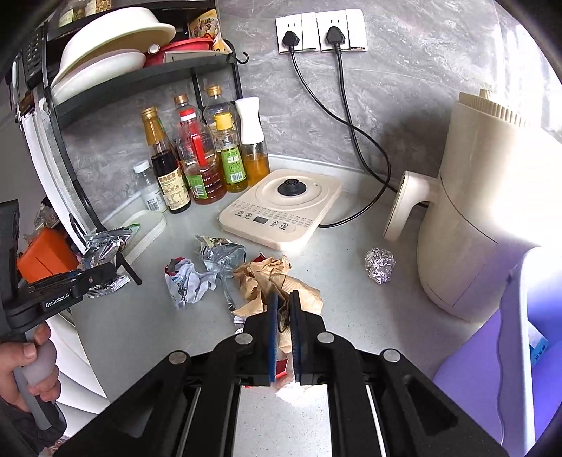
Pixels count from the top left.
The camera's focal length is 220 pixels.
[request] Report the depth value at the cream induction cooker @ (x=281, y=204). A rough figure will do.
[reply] about 38 centimeters
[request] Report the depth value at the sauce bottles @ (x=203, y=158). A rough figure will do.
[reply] about 40 centimeters
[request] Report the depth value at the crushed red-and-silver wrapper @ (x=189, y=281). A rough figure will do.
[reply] about 25 centimeters
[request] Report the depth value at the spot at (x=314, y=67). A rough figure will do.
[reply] about 31 centimeters
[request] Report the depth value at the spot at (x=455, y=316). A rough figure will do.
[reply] about 21 centimeters
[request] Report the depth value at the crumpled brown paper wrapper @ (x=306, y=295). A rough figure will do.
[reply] about 16 centimeters
